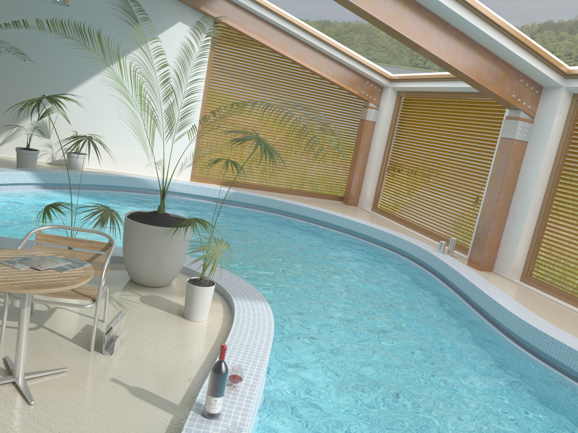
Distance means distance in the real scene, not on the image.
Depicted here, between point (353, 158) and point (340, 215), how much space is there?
2644 mm

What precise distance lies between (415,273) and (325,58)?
5.85 meters

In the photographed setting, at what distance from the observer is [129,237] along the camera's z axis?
14.0 ft

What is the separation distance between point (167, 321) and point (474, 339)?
365cm

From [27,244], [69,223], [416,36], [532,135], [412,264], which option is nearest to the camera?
[27,244]

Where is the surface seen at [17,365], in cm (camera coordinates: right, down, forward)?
(-160, 88, 296)

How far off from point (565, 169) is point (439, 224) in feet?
30.7

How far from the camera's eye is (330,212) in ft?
35.1

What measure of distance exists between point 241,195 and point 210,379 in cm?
841

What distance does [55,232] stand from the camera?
22.6ft

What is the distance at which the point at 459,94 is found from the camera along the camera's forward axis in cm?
1001

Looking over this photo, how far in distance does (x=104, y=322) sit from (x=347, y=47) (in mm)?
15638

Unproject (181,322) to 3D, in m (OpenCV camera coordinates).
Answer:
(-0.91, 0.89, 4.23)

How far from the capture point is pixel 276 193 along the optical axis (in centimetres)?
1244

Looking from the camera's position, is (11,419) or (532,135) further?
(532,135)

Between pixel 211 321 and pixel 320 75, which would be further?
pixel 320 75

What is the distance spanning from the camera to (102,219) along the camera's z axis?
4063 mm

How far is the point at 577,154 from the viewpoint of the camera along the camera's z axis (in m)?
7.67

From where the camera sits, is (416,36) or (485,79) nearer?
(416,36)

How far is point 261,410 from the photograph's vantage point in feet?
11.9

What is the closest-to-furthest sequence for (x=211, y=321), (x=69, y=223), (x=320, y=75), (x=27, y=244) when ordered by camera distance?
(x=211, y=321) → (x=27, y=244) → (x=69, y=223) → (x=320, y=75)

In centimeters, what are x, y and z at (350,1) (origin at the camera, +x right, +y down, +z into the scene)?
(79, -279, 648)

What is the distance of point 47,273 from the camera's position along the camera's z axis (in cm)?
284
